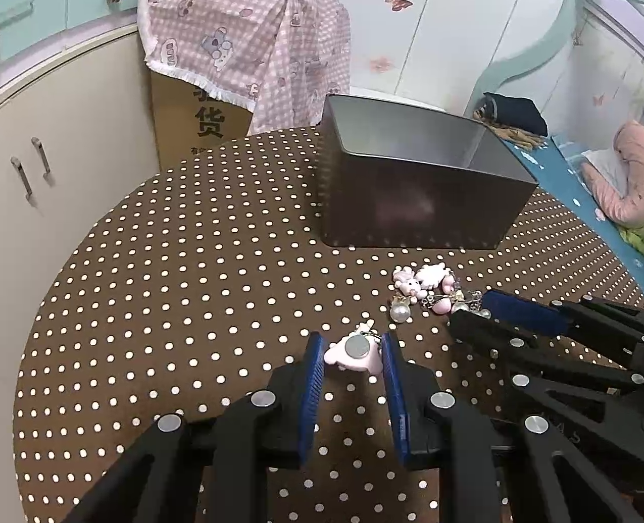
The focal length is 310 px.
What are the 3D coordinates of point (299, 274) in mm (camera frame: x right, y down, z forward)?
(-13, 7, 183)

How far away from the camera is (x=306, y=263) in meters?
0.189

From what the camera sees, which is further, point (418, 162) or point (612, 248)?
point (612, 248)

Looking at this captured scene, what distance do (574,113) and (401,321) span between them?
1890 mm

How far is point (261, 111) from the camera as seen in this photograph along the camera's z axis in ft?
2.239

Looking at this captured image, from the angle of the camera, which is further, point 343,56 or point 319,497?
point 343,56

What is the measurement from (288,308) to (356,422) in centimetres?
7.0

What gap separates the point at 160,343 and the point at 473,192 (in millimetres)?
198

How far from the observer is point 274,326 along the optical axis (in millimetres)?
159

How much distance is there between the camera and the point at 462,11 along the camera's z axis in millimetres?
979

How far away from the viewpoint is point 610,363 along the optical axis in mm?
156

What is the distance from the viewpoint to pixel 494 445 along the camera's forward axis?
6.0cm

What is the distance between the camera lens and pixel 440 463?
0.063m

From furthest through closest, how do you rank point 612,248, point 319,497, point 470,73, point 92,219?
1. point 470,73
2. point 612,248
3. point 92,219
4. point 319,497

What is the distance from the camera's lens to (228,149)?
0.262 metres

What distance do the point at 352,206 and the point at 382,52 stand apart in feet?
4.732

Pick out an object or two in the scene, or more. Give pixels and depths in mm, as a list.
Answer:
- grey disc [354,352]: 121 mm

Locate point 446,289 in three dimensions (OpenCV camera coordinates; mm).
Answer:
(77, 18, 183)
